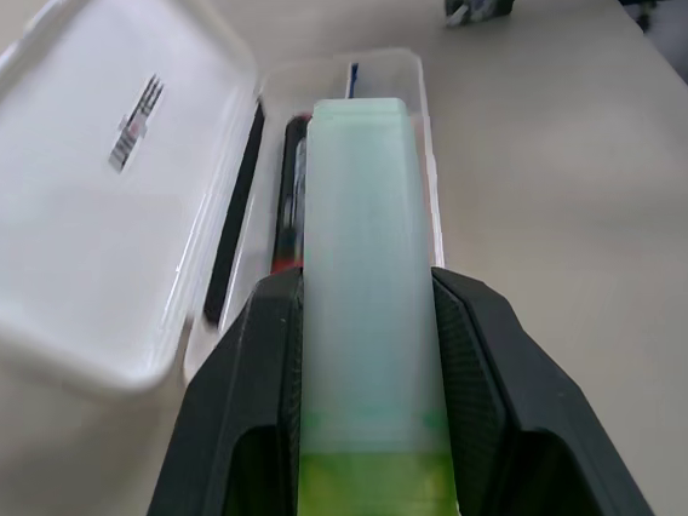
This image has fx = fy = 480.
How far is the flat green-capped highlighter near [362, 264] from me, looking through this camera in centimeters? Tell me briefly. I'd estimate 9.0 cm.
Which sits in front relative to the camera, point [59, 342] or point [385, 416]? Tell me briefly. It's point [385, 416].
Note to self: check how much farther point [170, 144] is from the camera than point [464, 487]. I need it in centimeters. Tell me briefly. The gap is 12.8 cm.
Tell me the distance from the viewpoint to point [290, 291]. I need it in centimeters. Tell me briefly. It's roughly 8.0 cm from the lens.
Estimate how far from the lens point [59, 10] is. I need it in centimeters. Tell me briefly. Its depth is about 16.3 cm.
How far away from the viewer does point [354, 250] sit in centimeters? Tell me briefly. 9.2 cm from the camera.
